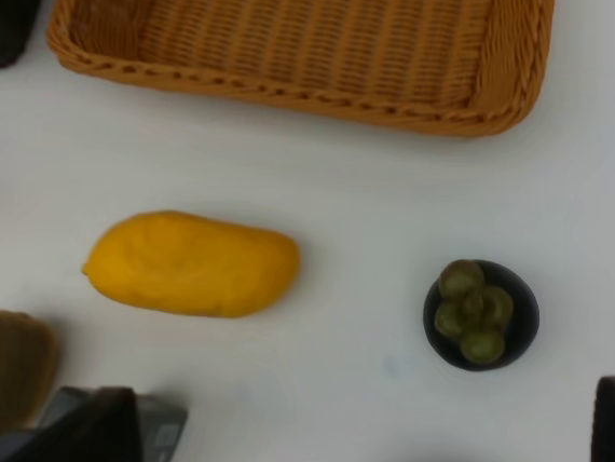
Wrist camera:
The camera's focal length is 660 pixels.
Operator: If I wanted my jaws lined up with the orange-tan basket at (427, 59), how far would I slide sideways?
A) 6.4 cm right
B) 6.4 cm left
Robot: A) 6.4 cm right
Operator: How far must the jaws travel forward to reach the level of the yellow mango at (168, 261)?
A) 14.3 cm
B) 42.8 cm
C) 24.8 cm
D) 74.0 cm
Robot: C) 24.8 cm
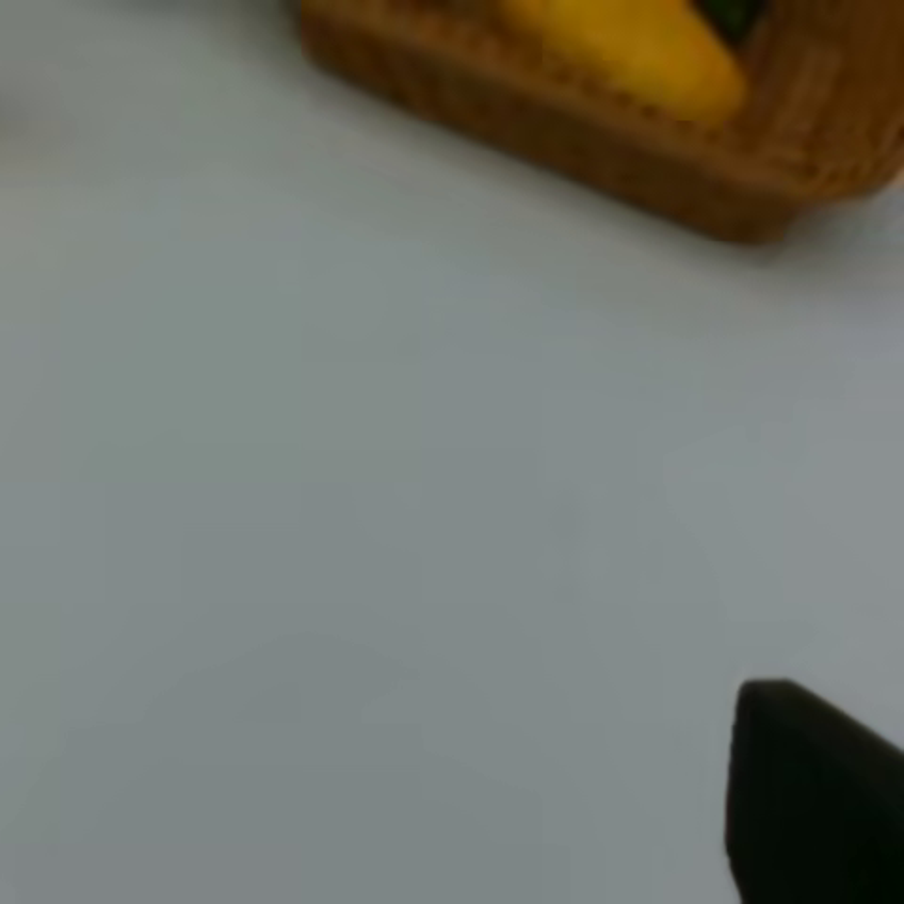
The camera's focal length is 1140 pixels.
Operator: If I wanted my jaws lined up with the yellow mango at (650, 48), how far would I slide sideways?
A) 15.0 cm left
B) 15.0 cm right
Robot: B) 15.0 cm right
Operator: How far must the jaws travel forward to reach the level of the yellow mango at (650, 48)?
A) 188.6 cm
B) 39.5 cm
C) 112.1 cm
D) 66.6 cm
Robot: B) 39.5 cm
